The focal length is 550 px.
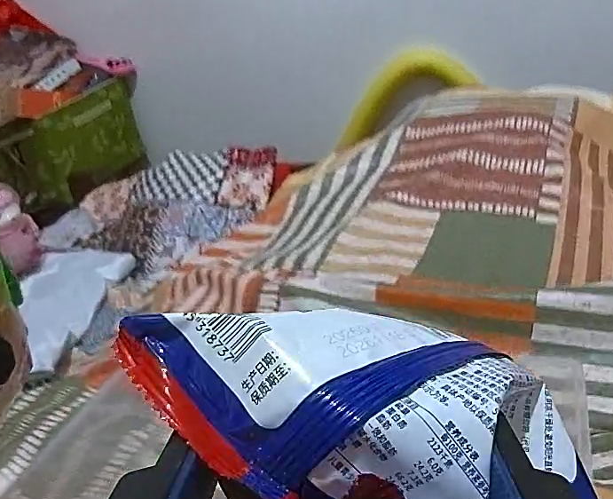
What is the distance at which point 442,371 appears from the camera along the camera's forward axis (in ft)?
0.359

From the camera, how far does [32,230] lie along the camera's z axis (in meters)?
1.080

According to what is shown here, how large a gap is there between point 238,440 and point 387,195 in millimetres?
463

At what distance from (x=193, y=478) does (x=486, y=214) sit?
0.446m

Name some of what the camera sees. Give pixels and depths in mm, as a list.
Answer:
- blue-and-white foil snack packet [356, 431]: 94 mm

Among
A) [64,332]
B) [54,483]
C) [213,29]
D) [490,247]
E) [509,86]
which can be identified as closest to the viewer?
[54,483]

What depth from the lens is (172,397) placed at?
0.346 feet

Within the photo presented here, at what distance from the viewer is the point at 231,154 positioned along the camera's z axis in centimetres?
108.8

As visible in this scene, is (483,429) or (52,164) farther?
(52,164)

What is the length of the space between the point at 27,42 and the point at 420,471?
217.8 centimetres

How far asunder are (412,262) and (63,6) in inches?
73.19

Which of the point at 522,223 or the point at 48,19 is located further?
the point at 48,19

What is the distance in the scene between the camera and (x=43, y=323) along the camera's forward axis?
77.2cm

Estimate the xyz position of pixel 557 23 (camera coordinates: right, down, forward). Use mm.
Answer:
(652, -613, 1262)

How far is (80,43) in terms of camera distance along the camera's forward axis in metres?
1.804

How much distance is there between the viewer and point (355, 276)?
0.446 m

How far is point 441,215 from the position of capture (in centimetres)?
50.8

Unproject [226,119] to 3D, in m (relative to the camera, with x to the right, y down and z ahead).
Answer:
(-0.266, -0.432, 1.776)
